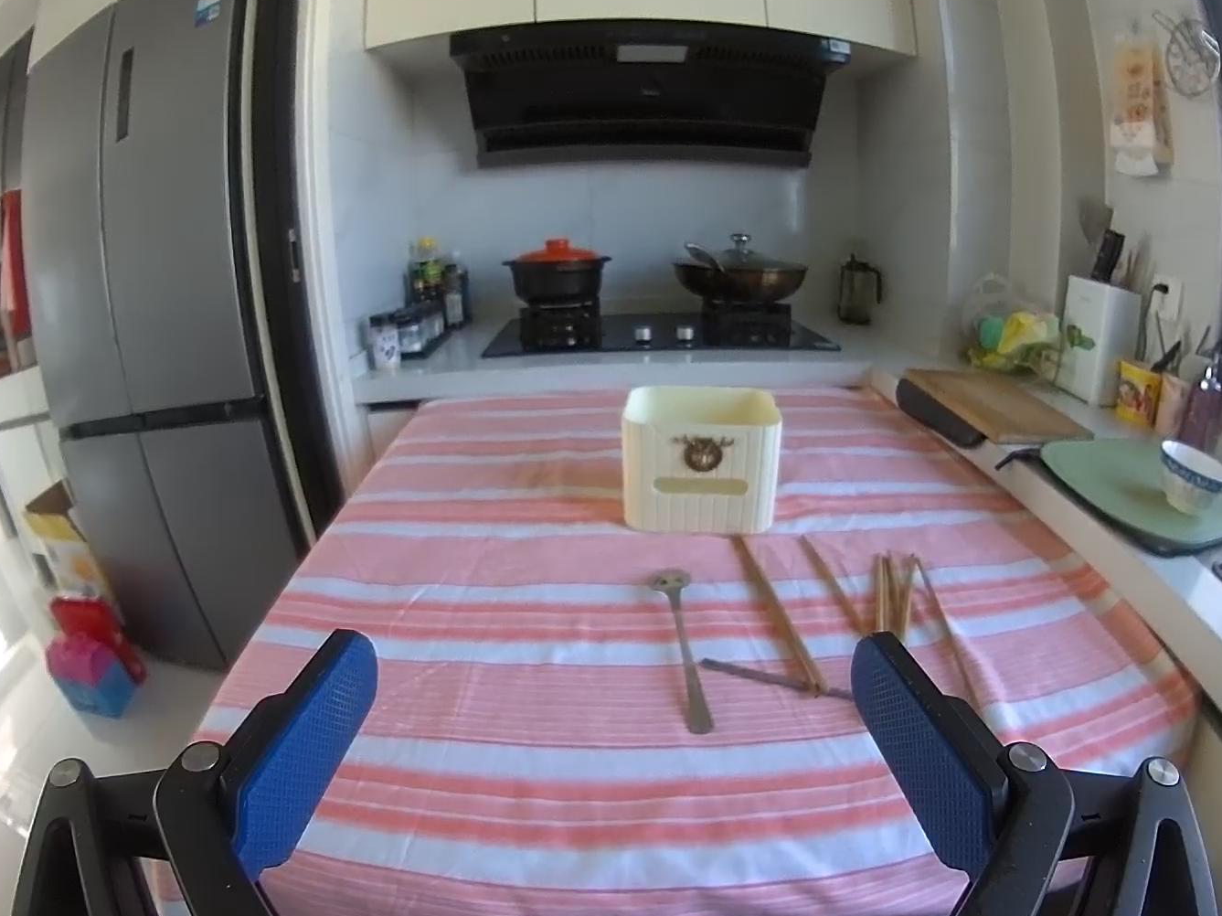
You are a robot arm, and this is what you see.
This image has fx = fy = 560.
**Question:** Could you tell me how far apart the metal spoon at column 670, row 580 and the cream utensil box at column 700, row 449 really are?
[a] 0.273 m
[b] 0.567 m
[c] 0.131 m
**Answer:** [c] 0.131 m

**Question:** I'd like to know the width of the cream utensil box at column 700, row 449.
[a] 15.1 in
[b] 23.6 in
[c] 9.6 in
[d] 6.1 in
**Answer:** [d] 6.1 in

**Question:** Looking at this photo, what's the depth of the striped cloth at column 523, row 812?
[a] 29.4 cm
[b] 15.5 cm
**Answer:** [a] 29.4 cm

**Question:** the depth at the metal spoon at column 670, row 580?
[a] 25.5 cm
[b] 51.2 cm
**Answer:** [b] 51.2 cm

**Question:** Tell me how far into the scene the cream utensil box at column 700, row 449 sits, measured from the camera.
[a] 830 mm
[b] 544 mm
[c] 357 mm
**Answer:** [b] 544 mm

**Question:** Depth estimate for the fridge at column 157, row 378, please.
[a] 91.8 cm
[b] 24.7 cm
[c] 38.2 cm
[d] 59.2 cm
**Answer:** [a] 91.8 cm

